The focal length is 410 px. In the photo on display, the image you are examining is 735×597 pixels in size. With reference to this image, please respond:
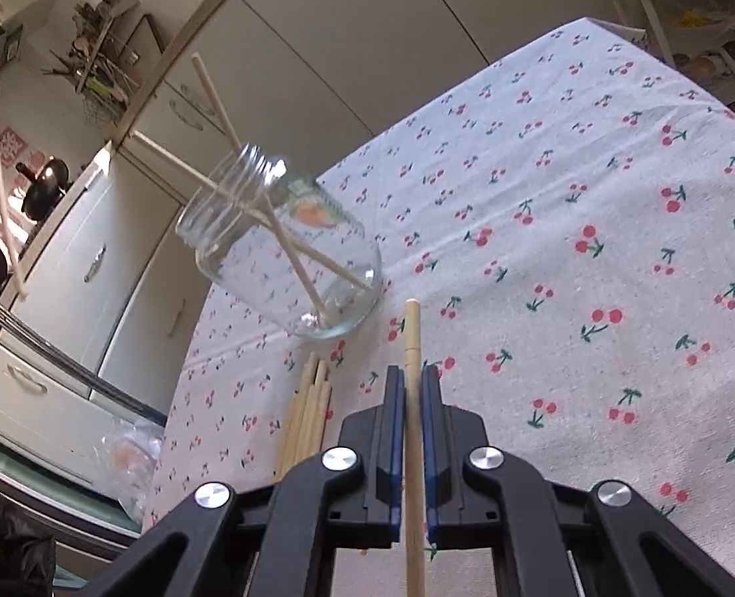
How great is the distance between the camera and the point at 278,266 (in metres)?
0.222

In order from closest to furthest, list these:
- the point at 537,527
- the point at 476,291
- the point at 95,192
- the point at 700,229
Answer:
1. the point at 537,527
2. the point at 700,229
3. the point at 476,291
4. the point at 95,192

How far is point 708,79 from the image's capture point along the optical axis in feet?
1.580

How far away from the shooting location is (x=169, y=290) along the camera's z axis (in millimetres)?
1274

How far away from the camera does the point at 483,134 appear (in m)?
0.271

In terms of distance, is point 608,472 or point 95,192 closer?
point 608,472

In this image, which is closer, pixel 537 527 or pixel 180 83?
pixel 537 527

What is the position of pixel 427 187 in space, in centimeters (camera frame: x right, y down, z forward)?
(4.3, -8.0, 28.7)

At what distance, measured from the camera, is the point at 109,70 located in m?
1.290

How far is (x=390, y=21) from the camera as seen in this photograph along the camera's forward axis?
2.562 feet

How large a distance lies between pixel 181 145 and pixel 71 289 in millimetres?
581

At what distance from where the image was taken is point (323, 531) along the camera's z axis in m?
0.066

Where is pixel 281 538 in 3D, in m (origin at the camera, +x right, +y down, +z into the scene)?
(-0.016, 0.041, 0.061)

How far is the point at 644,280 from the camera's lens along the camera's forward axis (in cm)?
13.7

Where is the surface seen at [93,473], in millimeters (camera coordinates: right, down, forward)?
(-640, 401, 716)

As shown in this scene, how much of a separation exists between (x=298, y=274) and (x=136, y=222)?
1.284m

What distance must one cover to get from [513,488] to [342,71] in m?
1.046

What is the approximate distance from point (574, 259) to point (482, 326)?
0.054 m

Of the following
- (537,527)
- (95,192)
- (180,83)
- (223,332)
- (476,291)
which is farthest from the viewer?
(95,192)

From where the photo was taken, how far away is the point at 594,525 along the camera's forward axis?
0.059 m

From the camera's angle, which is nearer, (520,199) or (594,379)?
(594,379)

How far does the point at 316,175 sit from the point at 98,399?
0.958 meters

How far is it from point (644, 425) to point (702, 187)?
0.110m
